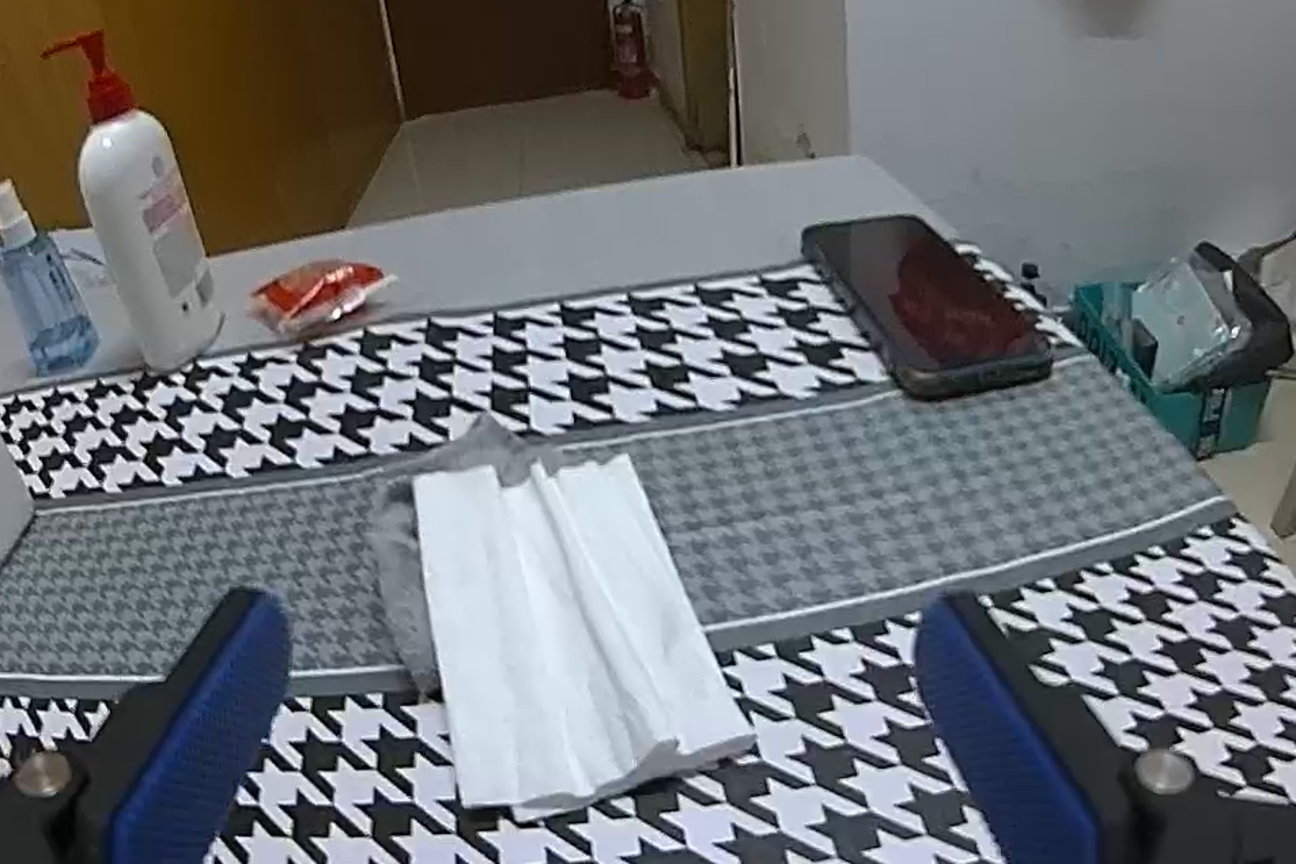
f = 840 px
(1) From the camera's perspective, is 'to the left of the small blue bottle @ <50, 309>' a wrong description of where the dark phone is?
Solution: yes
(2) Put a dot at the midpoint of the dark phone and the small blue bottle @ <50, 309>: is the dark phone to the dot's right or left?
Solution: right
